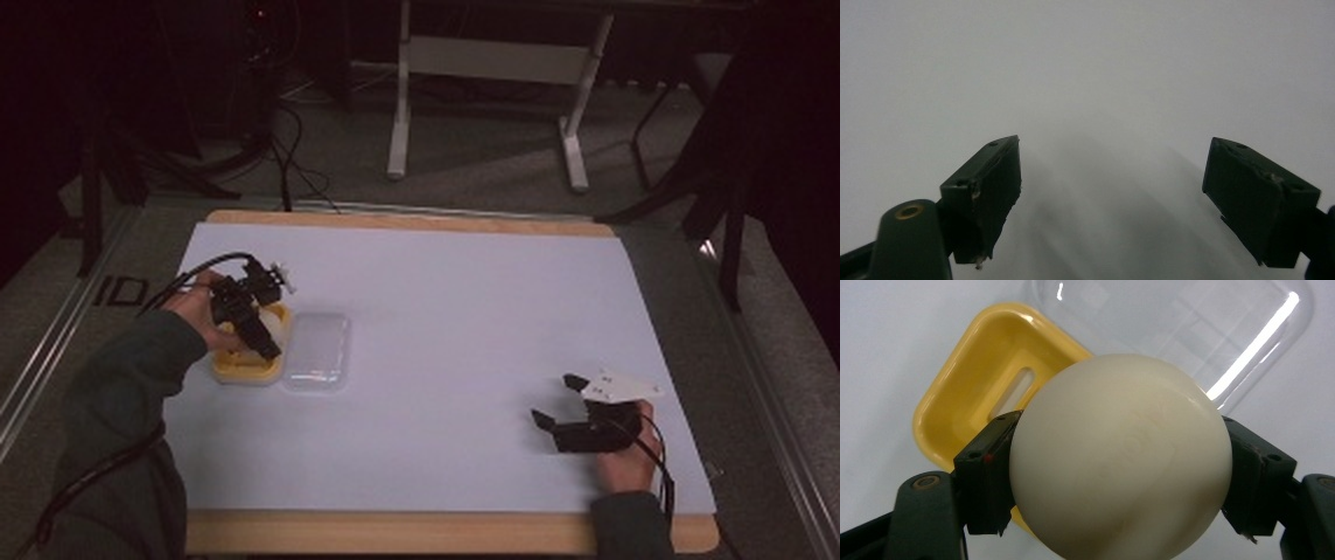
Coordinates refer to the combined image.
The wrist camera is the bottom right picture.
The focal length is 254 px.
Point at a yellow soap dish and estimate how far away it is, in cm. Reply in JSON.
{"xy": [985, 379], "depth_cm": 14.4}
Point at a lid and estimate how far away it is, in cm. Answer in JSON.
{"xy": [1201, 333], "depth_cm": 14.8}
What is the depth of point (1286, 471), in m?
0.067
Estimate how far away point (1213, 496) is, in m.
0.074
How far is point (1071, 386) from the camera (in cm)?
7.2
